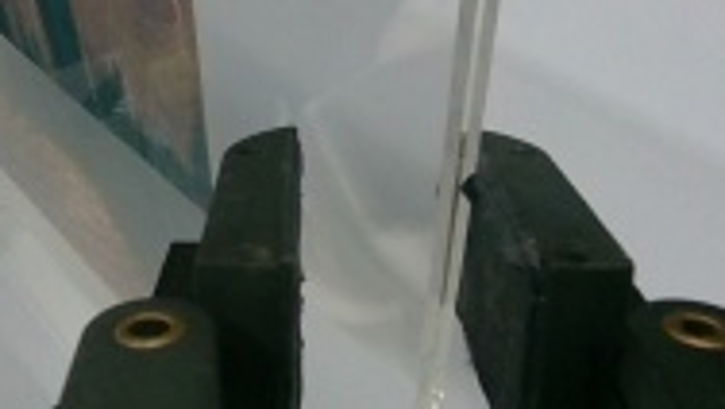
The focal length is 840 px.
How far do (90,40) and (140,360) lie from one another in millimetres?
124

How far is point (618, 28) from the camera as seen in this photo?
0.366 m

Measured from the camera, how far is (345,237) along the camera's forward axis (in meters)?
0.111

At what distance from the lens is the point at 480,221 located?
8.9cm

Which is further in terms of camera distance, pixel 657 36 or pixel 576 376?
pixel 657 36

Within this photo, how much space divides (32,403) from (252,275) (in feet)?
0.818

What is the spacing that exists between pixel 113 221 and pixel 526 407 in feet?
0.525

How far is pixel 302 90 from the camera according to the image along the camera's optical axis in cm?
10.0

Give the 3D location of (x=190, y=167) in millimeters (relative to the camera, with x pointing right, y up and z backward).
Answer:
(-34, 7, -164)

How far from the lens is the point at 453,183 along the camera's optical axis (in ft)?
0.284

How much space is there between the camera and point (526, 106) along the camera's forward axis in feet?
1.138

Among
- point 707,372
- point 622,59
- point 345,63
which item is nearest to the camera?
point 707,372

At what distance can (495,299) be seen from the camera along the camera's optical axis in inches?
3.33

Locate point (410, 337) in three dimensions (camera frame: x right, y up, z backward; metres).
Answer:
(0.006, -0.016, -0.105)

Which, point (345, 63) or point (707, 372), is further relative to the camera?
point (345, 63)

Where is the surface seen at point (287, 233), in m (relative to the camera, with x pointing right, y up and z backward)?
(-0.007, -0.003, -0.081)

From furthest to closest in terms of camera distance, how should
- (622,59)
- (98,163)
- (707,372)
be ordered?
(622,59) > (98,163) > (707,372)

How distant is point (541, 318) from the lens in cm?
7.7

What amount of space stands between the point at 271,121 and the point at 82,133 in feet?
0.353

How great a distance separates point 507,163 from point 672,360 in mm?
31

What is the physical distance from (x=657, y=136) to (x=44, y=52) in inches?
9.03

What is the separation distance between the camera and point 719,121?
32.8cm

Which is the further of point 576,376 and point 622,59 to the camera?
point 622,59
